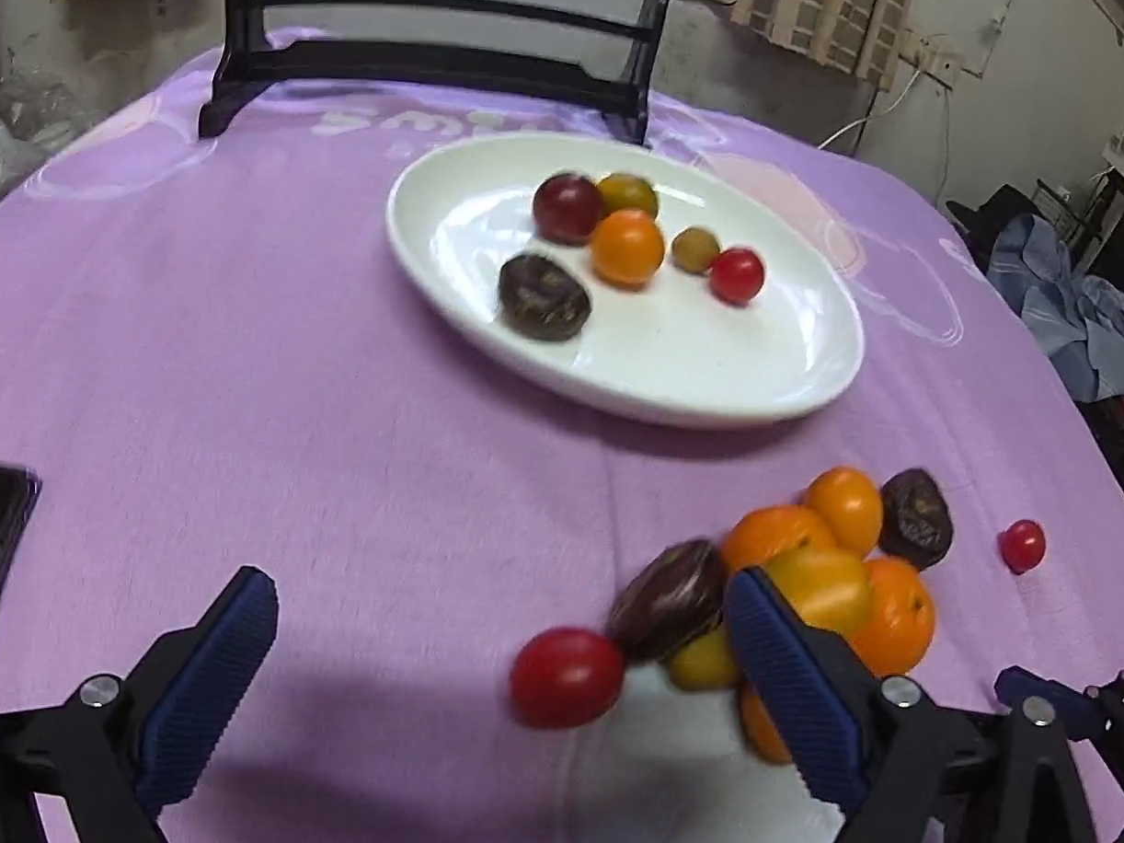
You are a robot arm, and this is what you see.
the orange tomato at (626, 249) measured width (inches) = 1.5
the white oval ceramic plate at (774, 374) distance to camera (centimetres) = 25.6
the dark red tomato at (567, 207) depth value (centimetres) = 28.1
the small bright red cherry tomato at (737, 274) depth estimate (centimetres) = 27.3
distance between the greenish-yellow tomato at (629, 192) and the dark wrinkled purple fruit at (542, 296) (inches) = 4.4
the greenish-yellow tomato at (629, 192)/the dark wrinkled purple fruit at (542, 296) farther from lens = greenish-yellow tomato
